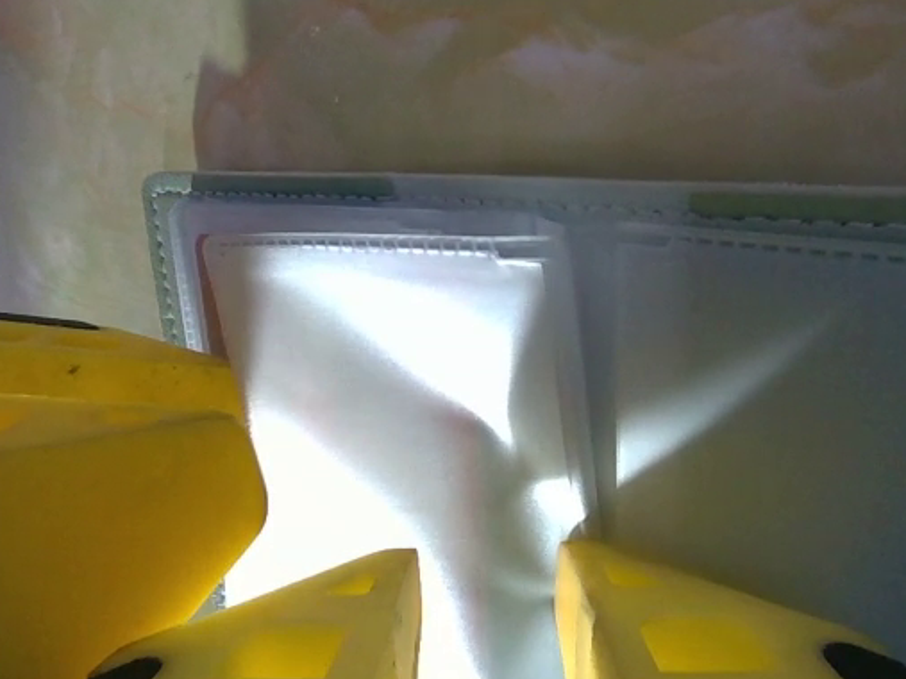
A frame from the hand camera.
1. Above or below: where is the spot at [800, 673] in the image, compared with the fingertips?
Below.
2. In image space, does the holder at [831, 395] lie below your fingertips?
No.
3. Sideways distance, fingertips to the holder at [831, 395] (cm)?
Right by 3.3 cm.
